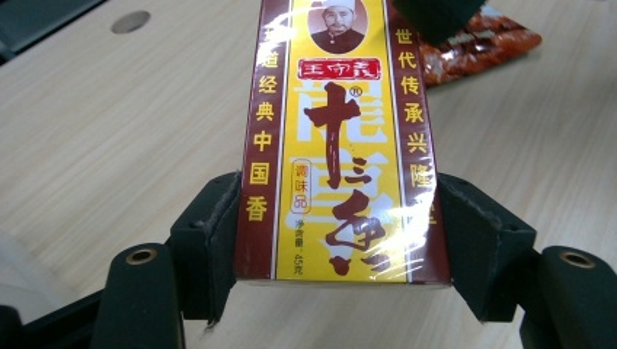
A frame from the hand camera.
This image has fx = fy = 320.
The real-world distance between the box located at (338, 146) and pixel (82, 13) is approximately 51.4 cm.
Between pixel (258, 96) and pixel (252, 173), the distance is 2.4 cm.
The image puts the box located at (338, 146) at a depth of 8.4 cm.
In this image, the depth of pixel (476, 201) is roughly 7.2 cm.
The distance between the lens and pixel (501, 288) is 6.8 cm.
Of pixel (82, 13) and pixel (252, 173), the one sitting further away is pixel (82, 13).
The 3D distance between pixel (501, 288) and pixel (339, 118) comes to 5.5 cm.
